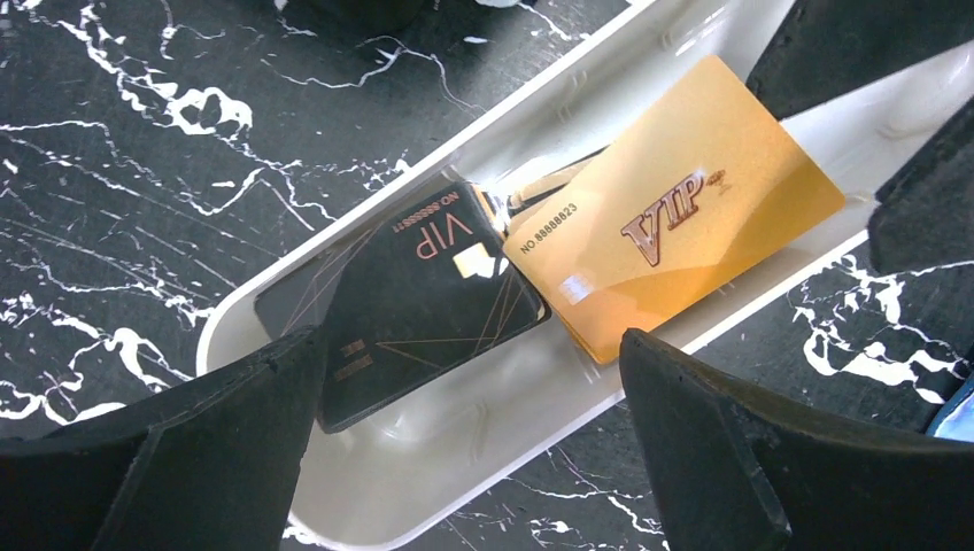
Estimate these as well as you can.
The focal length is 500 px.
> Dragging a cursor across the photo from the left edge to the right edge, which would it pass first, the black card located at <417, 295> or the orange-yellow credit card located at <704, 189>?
the black card
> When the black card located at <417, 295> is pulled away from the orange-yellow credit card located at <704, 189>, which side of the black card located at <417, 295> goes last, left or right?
right
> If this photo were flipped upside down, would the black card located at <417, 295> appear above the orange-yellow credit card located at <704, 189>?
yes
